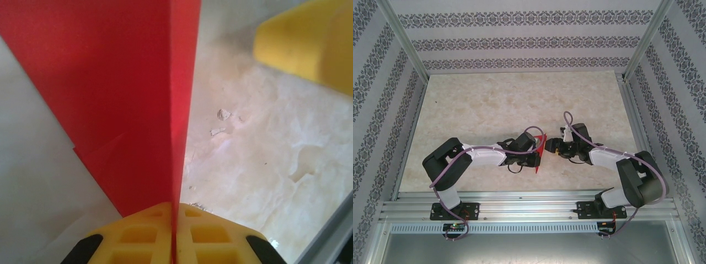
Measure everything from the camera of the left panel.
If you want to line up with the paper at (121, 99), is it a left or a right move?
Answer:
left
